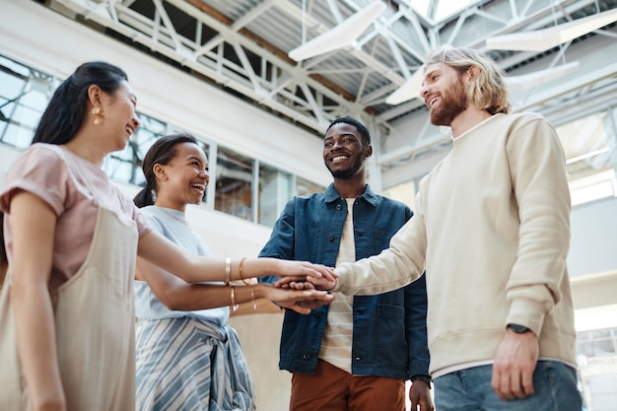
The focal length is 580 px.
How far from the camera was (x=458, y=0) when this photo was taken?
9758mm

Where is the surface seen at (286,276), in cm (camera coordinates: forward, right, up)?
(202, -8, -25)

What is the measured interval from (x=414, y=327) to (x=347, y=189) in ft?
2.14

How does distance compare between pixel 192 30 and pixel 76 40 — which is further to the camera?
pixel 192 30

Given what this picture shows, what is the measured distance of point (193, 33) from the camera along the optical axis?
987 cm

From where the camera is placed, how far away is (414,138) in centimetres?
1153

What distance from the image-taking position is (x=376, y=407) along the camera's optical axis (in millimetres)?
2029

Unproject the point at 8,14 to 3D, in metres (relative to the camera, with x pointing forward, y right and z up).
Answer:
(7.12, -3.70, 2.36)

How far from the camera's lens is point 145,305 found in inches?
74.9

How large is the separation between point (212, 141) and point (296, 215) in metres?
7.04

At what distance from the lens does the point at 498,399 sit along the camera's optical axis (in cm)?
139

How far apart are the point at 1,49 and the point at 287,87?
5.16 meters

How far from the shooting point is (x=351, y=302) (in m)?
2.23

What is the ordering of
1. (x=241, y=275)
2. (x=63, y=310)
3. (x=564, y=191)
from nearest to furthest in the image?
1. (x=63, y=310)
2. (x=564, y=191)
3. (x=241, y=275)

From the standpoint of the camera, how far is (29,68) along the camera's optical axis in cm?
716

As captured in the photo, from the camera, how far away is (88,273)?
129 cm

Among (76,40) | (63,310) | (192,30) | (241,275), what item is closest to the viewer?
(63,310)

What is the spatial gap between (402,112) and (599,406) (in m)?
6.22

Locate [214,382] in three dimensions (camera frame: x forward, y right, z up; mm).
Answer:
(1838, -300, -565)

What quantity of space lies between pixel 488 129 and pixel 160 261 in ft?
3.52

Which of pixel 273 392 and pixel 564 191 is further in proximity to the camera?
pixel 273 392

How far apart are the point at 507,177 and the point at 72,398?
121cm

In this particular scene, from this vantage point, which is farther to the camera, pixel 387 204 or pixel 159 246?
pixel 387 204
